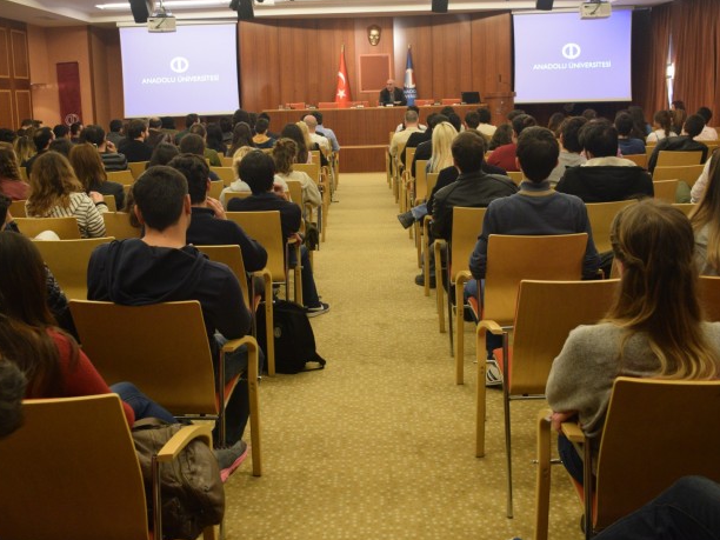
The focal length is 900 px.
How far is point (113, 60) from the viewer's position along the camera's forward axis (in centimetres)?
1950

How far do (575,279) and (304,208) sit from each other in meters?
3.41

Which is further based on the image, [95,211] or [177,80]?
[177,80]

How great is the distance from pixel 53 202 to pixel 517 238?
2.69 m

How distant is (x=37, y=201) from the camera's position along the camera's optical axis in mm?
5051

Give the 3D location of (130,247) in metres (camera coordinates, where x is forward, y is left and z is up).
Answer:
(3.01, 0.77, 0.08)

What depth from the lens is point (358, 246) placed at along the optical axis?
28.8 ft

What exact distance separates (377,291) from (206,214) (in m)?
2.81

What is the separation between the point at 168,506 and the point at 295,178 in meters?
5.19

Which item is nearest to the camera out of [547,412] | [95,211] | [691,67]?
[547,412]

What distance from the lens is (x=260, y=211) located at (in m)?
5.33

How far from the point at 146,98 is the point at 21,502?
1688 centimetres

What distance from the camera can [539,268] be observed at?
388 centimetres

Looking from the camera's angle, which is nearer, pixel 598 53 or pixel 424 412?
pixel 424 412

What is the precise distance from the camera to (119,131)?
1251 centimetres

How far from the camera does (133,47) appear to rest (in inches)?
703

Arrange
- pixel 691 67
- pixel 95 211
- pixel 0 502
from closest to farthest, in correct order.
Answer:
pixel 0 502 < pixel 95 211 < pixel 691 67

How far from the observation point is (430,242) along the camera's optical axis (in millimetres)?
6137

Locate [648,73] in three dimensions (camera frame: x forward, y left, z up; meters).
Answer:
(18.36, -5.87, 3.99)

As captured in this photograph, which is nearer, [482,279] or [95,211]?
[482,279]

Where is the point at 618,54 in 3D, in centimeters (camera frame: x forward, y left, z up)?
(1771, -506, 422)

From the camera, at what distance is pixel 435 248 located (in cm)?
530

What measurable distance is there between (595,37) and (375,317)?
13.3 meters
